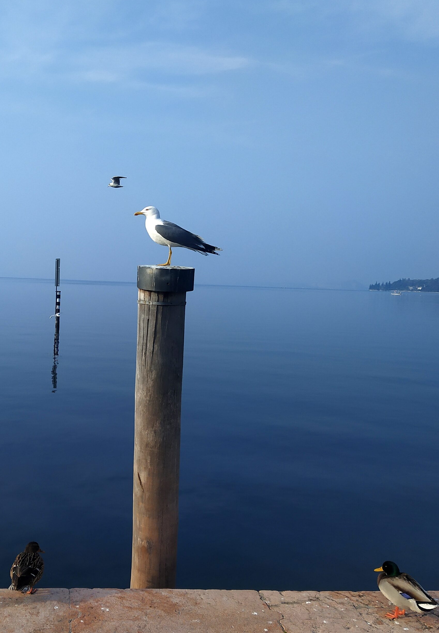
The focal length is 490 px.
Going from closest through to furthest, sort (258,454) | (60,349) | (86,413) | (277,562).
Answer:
(277,562)
(258,454)
(86,413)
(60,349)

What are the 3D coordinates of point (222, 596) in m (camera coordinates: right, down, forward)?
(0.03, 2.49, 4.42)

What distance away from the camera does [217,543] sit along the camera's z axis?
8.43 meters

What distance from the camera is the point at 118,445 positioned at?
12473 mm

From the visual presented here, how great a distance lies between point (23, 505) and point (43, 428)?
464cm

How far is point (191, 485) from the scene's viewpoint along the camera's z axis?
10.6 meters

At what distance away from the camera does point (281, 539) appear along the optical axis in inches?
340

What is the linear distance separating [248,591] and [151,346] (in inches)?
96.2

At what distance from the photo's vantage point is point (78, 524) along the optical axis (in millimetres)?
8751

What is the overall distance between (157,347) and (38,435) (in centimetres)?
965

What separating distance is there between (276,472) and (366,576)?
11.9 ft

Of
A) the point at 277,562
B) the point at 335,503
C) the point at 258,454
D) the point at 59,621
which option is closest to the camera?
the point at 59,621

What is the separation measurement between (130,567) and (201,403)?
946 centimetres

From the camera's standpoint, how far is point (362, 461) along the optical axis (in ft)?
39.7

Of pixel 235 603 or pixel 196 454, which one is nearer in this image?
pixel 235 603

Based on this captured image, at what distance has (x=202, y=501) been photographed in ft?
32.3

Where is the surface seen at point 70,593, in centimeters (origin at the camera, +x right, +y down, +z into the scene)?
(-128, 239, 430)

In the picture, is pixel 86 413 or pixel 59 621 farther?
pixel 86 413

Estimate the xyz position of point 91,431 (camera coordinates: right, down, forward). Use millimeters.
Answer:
(-3467, 3118, 13460)

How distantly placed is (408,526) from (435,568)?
4.19 ft

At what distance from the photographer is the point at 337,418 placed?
15.8 metres

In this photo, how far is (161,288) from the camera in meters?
4.68
